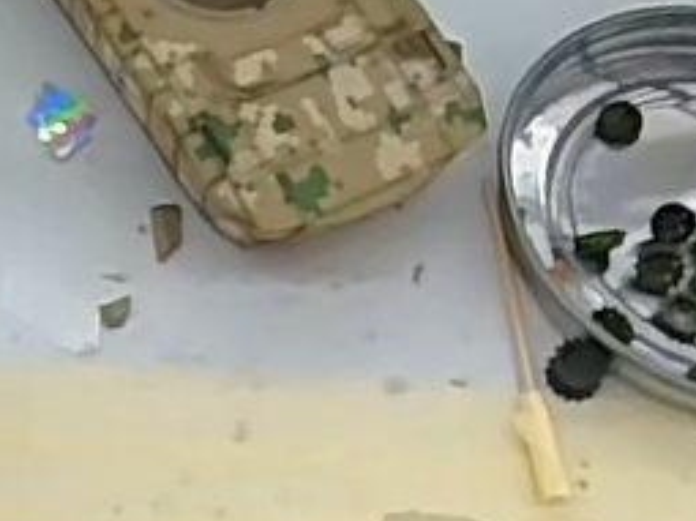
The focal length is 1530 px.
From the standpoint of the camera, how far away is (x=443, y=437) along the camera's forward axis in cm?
24.3

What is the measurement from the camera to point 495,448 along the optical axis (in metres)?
0.24

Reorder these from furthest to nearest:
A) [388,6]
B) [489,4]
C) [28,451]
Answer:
[489,4]
[388,6]
[28,451]

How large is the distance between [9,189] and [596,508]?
10.9 cm

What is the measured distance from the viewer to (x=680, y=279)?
262 millimetres

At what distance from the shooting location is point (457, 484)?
23.9cm

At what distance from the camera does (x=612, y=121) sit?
27.9 cm

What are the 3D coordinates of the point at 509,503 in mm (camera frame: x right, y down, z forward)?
(24, 37, 239)

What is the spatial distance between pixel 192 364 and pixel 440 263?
0.05 metres

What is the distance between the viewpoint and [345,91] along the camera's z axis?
249 millimetres

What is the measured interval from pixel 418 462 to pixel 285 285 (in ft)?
0.12

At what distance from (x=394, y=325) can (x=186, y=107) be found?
0.05 metres

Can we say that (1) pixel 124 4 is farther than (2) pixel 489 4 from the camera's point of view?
No

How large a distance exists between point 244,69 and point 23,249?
0.156 feet

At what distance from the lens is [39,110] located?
10.46 inches

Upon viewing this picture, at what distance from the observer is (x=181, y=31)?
0.814ft

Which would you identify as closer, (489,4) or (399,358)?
(399,358)

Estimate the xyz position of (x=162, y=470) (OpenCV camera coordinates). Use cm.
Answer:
(-2.8, 3.2, 23.4)

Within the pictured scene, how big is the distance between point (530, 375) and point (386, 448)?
27mm

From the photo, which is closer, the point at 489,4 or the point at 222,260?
the point at 222,260

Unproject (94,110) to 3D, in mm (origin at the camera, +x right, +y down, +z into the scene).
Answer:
(-45, -26, 267)

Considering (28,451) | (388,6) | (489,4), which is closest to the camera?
(28,451)

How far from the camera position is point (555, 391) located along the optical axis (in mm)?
250
